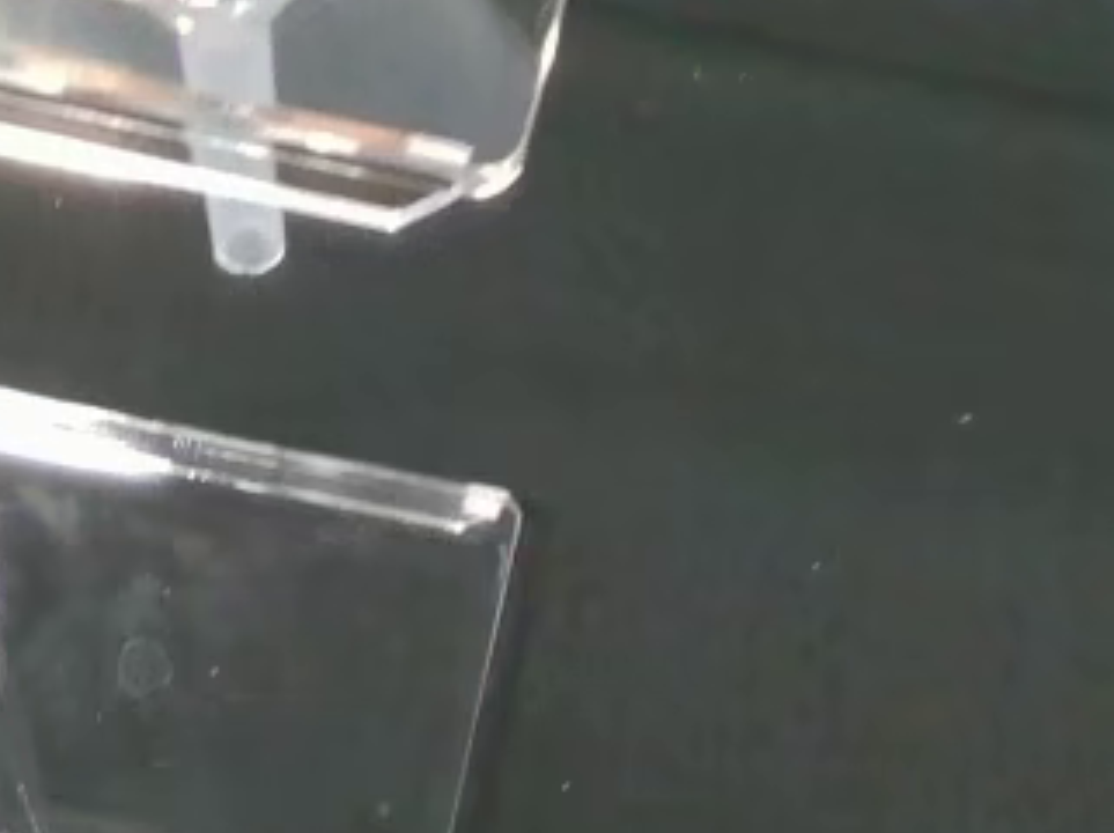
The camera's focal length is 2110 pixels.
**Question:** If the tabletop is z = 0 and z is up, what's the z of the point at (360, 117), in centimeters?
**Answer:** 18.6cm.

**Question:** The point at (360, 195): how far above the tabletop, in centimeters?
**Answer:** 18.1cm.

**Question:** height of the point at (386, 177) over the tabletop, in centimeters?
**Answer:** 18.3cm.

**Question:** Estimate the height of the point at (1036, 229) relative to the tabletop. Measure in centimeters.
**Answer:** 0.0cm.

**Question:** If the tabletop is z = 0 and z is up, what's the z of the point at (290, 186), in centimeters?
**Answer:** 18.0cm.

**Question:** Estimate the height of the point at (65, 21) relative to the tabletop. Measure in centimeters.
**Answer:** 18.5cm.

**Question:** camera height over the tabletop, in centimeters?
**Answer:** 34.6cm.

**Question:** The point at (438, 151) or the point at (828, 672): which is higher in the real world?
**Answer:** The point at (438, 151).

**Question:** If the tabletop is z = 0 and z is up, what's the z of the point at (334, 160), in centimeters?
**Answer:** 18.4cm.

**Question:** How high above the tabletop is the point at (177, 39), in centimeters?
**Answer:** 18.6cm.

